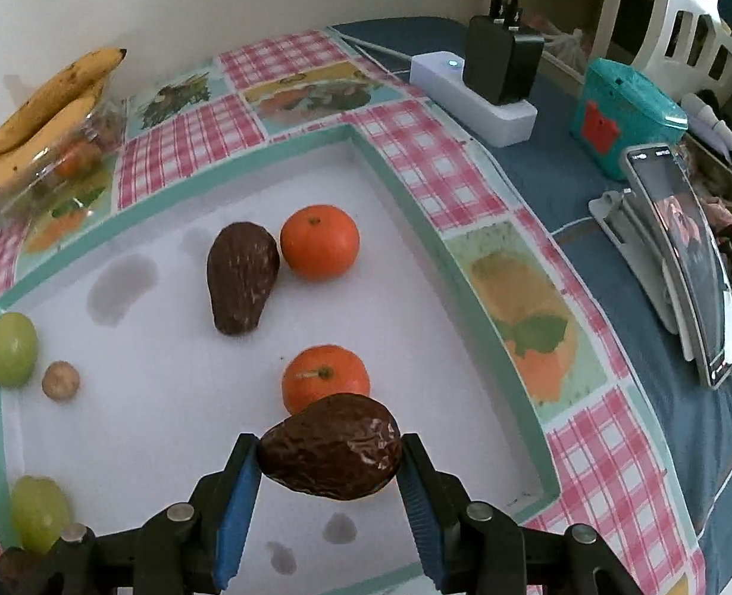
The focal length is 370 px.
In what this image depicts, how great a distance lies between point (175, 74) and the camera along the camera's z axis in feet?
1.127

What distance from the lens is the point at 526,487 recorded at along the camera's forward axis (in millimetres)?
140

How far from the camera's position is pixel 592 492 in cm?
13.9

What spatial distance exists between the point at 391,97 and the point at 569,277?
0.192 metres

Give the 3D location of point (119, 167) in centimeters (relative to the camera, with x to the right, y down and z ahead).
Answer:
(-21.2, -12.6, 25.7)

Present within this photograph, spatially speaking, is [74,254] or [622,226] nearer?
[74,254]

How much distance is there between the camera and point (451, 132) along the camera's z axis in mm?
246

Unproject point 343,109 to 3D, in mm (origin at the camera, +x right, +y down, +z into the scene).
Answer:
(-14, -148, 259)

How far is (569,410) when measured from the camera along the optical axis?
162 mm

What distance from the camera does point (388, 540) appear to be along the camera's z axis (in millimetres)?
134

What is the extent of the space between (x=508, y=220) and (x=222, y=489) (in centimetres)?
21.3

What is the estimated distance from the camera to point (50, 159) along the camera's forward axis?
22.1cm

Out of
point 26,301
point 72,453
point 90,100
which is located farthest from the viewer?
point 90,100

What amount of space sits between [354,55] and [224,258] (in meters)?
0.300

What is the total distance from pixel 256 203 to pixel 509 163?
180 millimetres

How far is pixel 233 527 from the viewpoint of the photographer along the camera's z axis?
2.80 inches

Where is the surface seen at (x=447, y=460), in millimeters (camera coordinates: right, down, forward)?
(39, 72, 150)

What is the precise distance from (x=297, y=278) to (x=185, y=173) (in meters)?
0.133

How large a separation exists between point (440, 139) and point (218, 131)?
17.1 cm

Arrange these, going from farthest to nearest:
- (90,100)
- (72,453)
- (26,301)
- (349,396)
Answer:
(90,100) → (26,301) → (72,453) → (349,396)

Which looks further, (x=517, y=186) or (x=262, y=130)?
(x=262, y=130)

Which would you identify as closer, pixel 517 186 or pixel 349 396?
pixel 349 396

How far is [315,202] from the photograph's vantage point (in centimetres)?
21.9
